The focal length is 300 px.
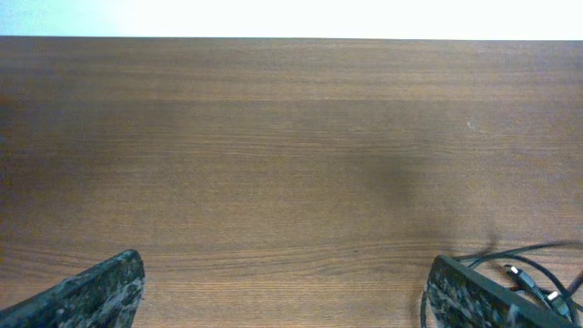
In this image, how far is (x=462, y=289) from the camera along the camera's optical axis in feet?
0.26

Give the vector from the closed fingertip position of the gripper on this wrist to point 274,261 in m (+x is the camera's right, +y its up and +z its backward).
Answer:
(-0.021, -0.091, -0.285)

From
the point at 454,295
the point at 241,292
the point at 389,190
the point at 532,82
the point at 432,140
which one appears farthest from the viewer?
the point at 532,82

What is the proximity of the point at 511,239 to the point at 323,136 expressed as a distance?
0.30 metres

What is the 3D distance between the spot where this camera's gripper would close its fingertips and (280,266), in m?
0.30

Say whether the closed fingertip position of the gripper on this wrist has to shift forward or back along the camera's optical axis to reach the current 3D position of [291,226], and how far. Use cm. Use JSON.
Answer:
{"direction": "forward", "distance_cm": 30.6}

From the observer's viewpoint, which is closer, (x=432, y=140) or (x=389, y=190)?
(x=389, y=190)

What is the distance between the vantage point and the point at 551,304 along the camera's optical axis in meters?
0.36

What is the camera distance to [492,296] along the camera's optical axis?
69 mm

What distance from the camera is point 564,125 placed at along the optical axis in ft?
1.60

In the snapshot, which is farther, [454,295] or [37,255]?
[37,255]

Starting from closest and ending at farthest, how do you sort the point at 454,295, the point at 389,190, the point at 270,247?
the point at 454,295, the point at 270,247, the point at 389,190

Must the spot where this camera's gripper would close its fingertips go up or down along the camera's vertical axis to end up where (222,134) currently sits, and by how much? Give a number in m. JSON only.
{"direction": "up", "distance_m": 0.081}

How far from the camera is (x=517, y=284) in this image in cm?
37.6

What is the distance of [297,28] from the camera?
54.3 cm

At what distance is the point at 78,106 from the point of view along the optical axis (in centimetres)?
47.9

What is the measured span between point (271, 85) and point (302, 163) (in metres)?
0.16

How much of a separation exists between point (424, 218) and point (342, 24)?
0.37 m

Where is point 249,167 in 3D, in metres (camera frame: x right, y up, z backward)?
(-0.064, -0.004, -0.439)

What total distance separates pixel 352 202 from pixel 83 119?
43.9 centimetres

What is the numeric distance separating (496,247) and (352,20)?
42.7 cm

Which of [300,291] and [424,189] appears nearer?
[300,291]

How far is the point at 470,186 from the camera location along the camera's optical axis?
0.43 meters

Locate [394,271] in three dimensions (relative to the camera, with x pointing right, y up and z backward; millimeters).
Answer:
(132, -137, -379)

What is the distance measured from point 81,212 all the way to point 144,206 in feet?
0.28

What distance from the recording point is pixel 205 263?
37.7 cm

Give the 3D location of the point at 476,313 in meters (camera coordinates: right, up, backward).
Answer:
(0.047, -0.038, -0.075)
